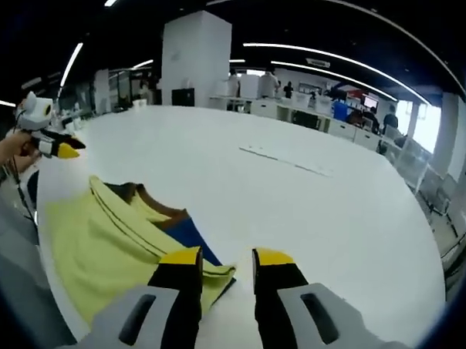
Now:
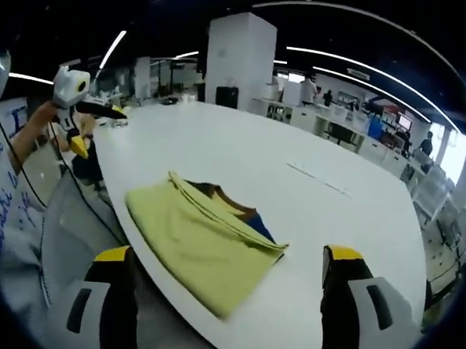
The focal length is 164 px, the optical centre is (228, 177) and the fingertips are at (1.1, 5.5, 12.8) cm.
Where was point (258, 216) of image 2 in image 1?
[190, 220]
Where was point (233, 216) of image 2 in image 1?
[150, 223]
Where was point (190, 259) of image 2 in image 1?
[93, 291]
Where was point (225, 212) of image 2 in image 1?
[142, 219]
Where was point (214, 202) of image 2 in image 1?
[131, 207]
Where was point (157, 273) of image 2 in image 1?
[66, 311]
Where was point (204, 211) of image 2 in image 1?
[116, 220]
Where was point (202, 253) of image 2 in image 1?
[107, 283]
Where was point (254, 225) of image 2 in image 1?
[178, 234]
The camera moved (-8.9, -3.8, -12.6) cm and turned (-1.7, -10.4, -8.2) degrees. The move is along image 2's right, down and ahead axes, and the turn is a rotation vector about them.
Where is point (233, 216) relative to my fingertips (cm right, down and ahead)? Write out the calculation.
Same point in image 1: (150, 223)
Lens distortion: too large to triangulate
Depth ≈ 35.4 cm
Right of the camera = (x - centre x) · depth / focal length = (233 - 228) · 35.4 / 164 = 1.1 cm
Down from the camera = (y - centre y) · depth / focal length = (216 - 177) · 35.4 / 164 = 8.4 cm
Offset = (right, down, depth) - fingertips = (1.1, 8.4, 35.4) - (1.1, 5.5, 12.8) = (0.0, 2.9, 22.6) cm
Between the fingers? no
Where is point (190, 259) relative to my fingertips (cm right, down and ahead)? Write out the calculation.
Same point in image 1: (93, 291)
Lens distortion: too large to triangulate
Depth ≈ 26.6 cm
Right of the camera ≈ -6.9 cm
Down from the camera ≈ 14.9 cm
Offset = (right, down, depth) - fingertips = (-6.9, 14.9, 26.6) - (1.1, 5.5, 12.8) = (-8.0, 9.4, 13.8) cm
Between the fingers? no
